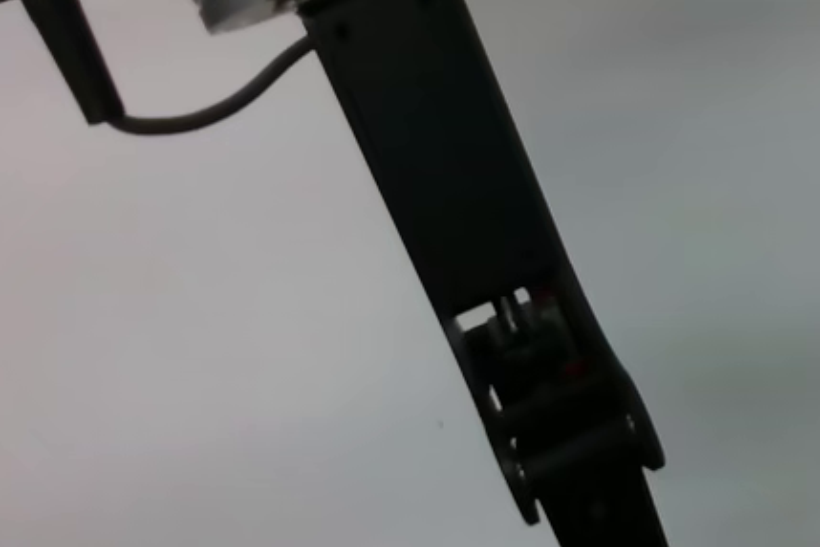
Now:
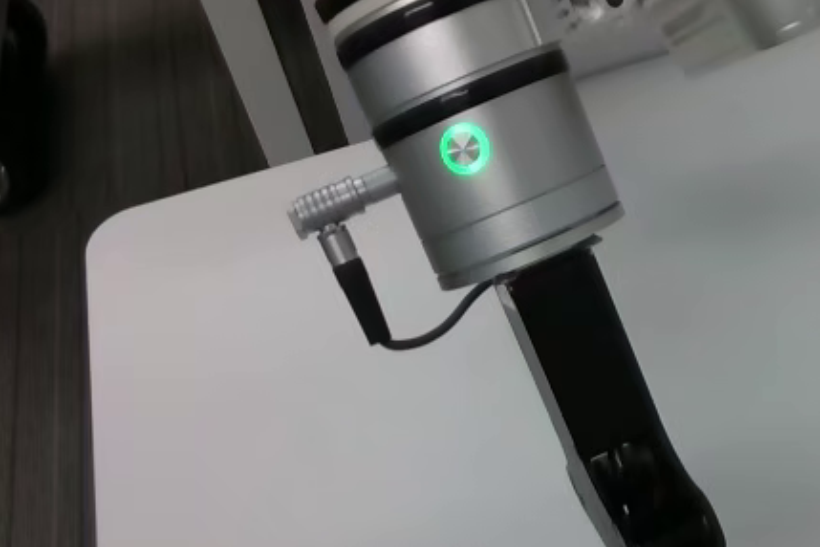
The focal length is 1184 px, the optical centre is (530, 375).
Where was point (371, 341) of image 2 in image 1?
[91, 118]
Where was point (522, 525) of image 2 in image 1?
[433, 407]
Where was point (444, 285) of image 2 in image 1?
[209, 22]
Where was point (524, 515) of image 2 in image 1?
[436, 395]
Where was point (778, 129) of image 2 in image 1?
out of view
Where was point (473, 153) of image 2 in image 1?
out of view
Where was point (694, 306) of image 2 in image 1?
[655, 127]
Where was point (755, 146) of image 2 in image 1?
out of view
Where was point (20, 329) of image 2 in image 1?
out of view
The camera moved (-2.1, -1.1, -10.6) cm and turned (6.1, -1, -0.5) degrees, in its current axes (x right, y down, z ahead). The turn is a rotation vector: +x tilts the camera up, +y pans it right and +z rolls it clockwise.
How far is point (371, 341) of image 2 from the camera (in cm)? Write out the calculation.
In image 1: (91, 118)
Lens distortion: small
Corrected for the turn = (91, 118) rotated by (-6.1, 1, 0.5) degrees = (123, 245)
Parallax in x = 123 - 371 = -248 px
Pixels from centre = 123 - 530 = -407 px
Depth = (focal length * move right - pixels from centre * move ahead) / parallax = (1184 * (-2.1) - (-407) * (-10.6)) / (-248) = (-2486.4 - 4314.2) / (-248) = -6800.6 / (-248) = 27.4 cm
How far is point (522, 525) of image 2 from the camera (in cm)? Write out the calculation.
In image 1: (433, 407)
Lens distortion: small
Corrected for the turn = (433, 407) rotated by (-6.1, 1, 0.5) degrees = (452, 533)
Parallax in x = 452 - 522 = -70 px
Pixels from centre = 452 - 530 = -78 px
Depth = (focal length * move right - pixels from centre * move ahead) / parallax = (1184 * (-2.1) - (-78) * (-10.6)) / (-70) = (-2486.4 - 826.8) / (-70) = -3313.2 / (-70) = 47.3 cm
